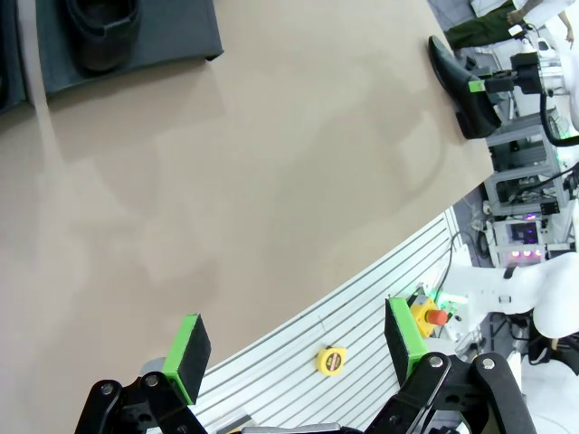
**Does point (42, 348) or point (270, 162) sit farther from the camera? Reply in plain English.**
Of point (42, 348) and point (270, 162), the one with the larger depth is point (270, 162).

**Compared with point (287, 38), is point (294, 337) closer to the camera? Reply YES or NO.**
NO

**i need the depth for point (527, 56)
Reply in plain English.**
Measured from the camera, point (527, 56) is 0.479 m away.

**How far off is point (426, 244) from whoever took this picture? Reply in plain English.**
Point (426, 244) has a depth from the camera of 0.804 m.

**Point (185, 243) — depth? Reply in plain English.**
Point (185, 243) is at a depth of 0.381 m.

**Let me check the distance from point (426, 244) to point (527, 56). Reply in plain English.**
distance from point (426, 244) to point (527, 56) is roughly 0.526 m

